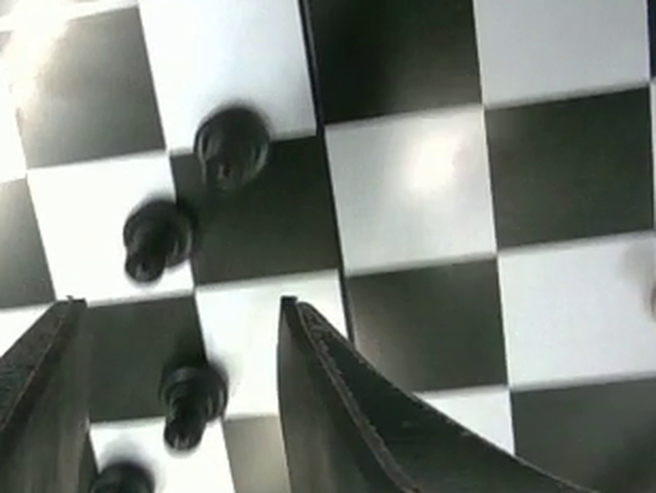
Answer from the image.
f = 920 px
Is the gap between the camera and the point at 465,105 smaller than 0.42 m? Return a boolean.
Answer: True
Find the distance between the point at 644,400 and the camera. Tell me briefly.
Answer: Roughly 0.210 m from the viewpoint.
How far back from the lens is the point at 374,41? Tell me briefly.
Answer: About 0.183 m.
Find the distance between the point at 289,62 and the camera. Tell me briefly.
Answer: The depth is 0.184 m.
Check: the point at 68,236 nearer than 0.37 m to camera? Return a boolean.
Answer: True
